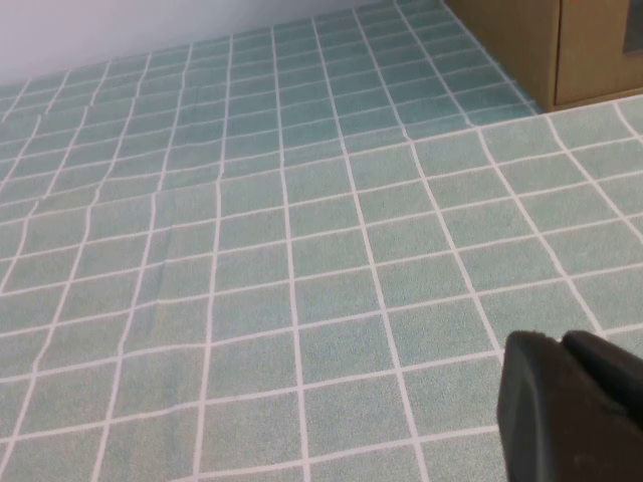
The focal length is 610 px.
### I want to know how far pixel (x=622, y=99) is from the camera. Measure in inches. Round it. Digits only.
17

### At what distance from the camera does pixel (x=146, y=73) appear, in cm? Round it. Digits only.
67

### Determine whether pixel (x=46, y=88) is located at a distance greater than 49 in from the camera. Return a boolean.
False

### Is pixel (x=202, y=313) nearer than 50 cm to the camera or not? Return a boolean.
True

